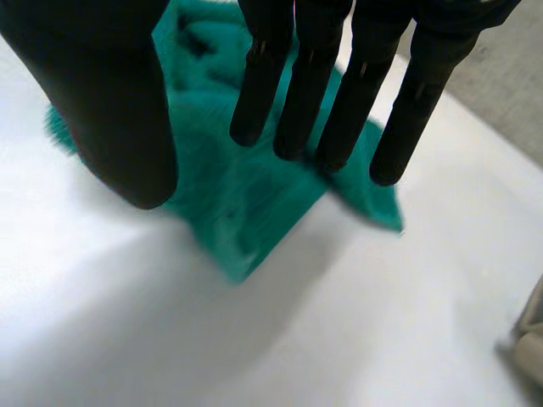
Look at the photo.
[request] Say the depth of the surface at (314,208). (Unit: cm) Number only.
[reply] 22.7
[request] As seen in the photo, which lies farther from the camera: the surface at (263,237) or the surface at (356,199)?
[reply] surface at (356,199)
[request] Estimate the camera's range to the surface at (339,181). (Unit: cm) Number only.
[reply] 25.3
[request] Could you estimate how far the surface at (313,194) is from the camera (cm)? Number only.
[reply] 23.9
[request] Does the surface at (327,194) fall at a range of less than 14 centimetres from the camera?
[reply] No
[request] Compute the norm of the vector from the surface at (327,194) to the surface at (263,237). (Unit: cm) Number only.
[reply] 6.6
